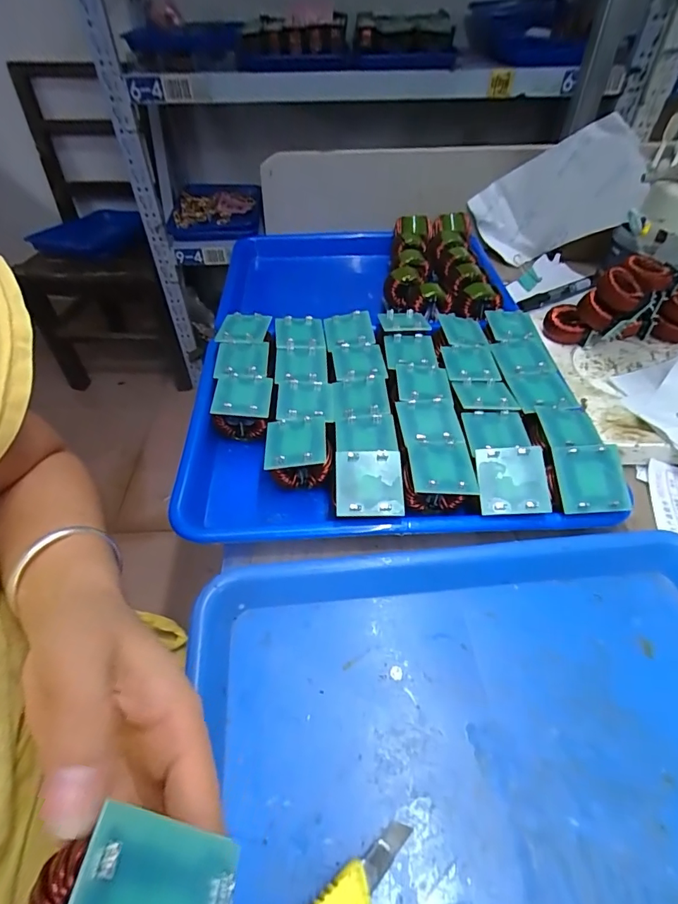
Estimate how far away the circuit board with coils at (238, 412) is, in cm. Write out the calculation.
Endpoints: (241, 376), (241, 441)
Real size ~ 5.4 cm
Size in pixels = 441 - 376 = 65 px
Focal length ~ 450 px
Distance = focal length * real size / size in pixels = 450 * 5.4 / 65 = 37.4 cm
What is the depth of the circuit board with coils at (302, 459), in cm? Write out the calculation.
Endpoints: (298, 420), (298, 489)
Real size ~ 5.3 cm
Size in pixels = 489 - 420 = 69 px
Distance = focal length * real size / size in pixels = 450 * 5.3 / 69 = 34.6 cm
